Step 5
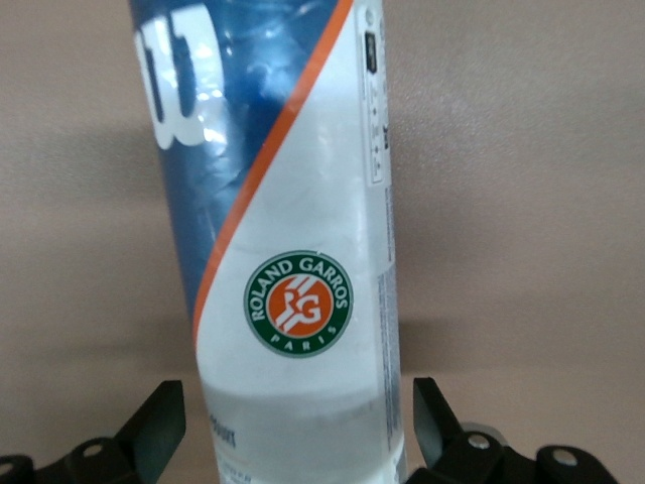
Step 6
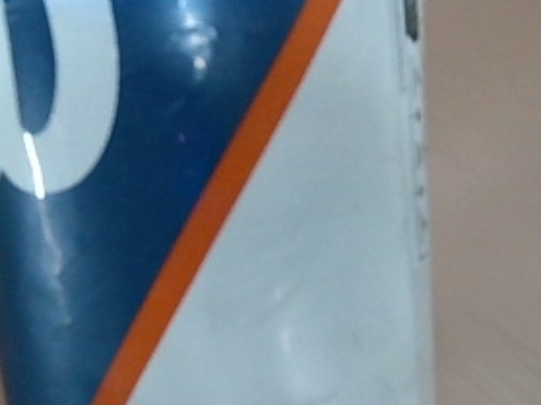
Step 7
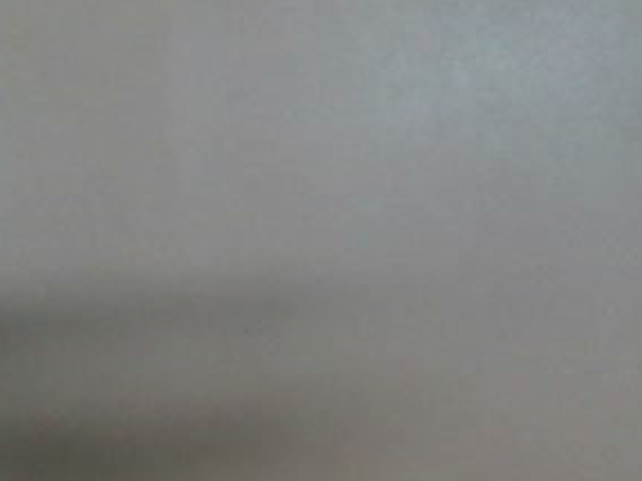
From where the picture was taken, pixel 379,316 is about 62.8cm away.
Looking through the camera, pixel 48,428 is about 64.6cm away.
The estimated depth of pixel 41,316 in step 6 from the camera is 9.2cm.
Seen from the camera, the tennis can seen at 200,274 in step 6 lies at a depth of 8.8cm.
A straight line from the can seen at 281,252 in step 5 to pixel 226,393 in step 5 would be 4.9cm long.
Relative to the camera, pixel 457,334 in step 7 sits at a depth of 62.6cm.
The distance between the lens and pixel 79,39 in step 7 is 62.0cm.
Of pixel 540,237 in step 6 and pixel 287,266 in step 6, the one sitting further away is pixel 540,237 in step 6.
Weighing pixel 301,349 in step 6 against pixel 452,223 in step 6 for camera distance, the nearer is pixel 301,349 in step 6.
